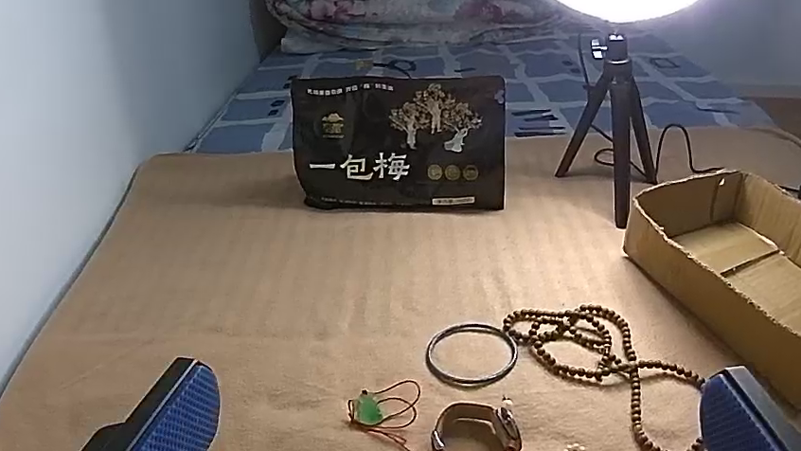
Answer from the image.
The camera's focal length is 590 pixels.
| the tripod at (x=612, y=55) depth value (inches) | 23.4 |
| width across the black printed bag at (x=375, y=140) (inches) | 5.6 |
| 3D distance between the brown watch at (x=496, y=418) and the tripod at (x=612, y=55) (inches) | 15.8 |
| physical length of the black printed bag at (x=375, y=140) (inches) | 9.1 |
